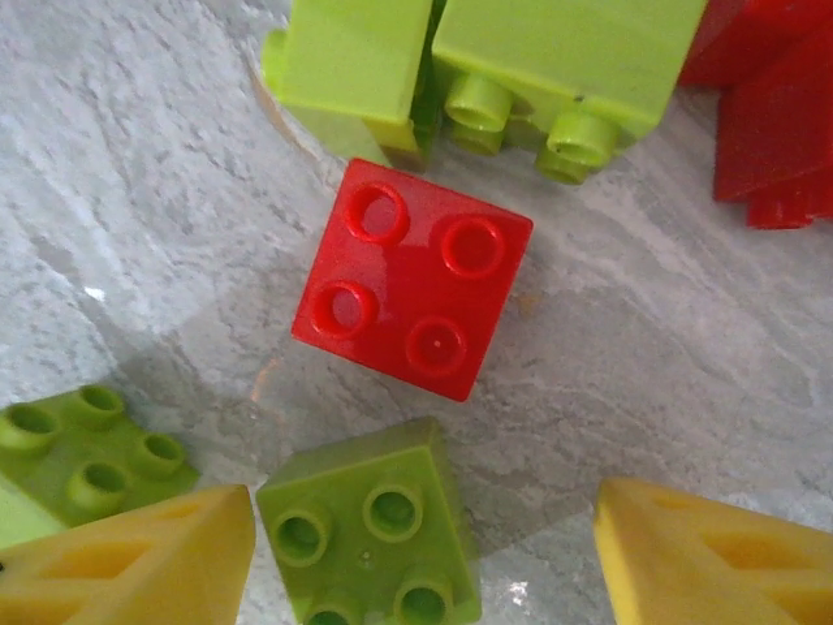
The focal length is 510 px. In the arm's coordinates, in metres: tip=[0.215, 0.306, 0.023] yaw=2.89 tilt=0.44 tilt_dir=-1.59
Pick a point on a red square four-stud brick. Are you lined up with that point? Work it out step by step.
Red square four-stud brick: at (414, 276)
Going straight down, the gripper lands at: (424, 505)
Error right in the picture: about 0.001 m
Error up in the picture: about 0.041 m
Picture right, in the arm's axes = (cos(yaw), sin(yaw)) = (cos(2.89), sin(2.89)) = (-0.969, 0.249)
Picture up, in the arm's axes = (-sin(yaw), cos(yaw)) = (-0.249, -0.969)
Move = error right * picture right + error up * picture up = 0.001 * (-0.969, 0.249) + 0.041 * (-0.249, -0.969) = (-0.011, -0.039) m
Target = tip + move = (0.215, 0.306) + (-0.011, -0.039) = (0.204, 0.267) m
Distance to move = sqrt((-0.011)^2 + (-0.039)^2) = 0.041 m
Lined up (within 0.02 m)? 0.041 >= 0.02, so no
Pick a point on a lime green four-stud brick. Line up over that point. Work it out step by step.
Lime green four-stud brick: at (366, 527)
Going straight down, the gripper lands at: (424, 505)
Error right in the picture: about -0.008 m
Error up in the picture: about 0.000 m
Picture right, in the arm's axes = (cos(yaw), sin(yaw)) = (cos(2.89), sin(2.89)) = (-0.969, 0.249)
Picture up, in the arm's axes = (-sin(yaw), cos(yaw)) = (-0.249, -0.969)
Move = error right * picture right + error up * picture up = -0.008 * (-0.969, 0.249) + 0.000 * (-0.249, -0.969) = (0.008, -0.002) m
Target = tip + move = (0.215, 0.306) + (0.008, -0.002) = (0.223, 0.304) m
Distance to move = sqrt(0.008^2 + (-0.002)^2) = 0.008 m
Already lined up (within 0.02 m)? 0.008 < 0.02, so yes
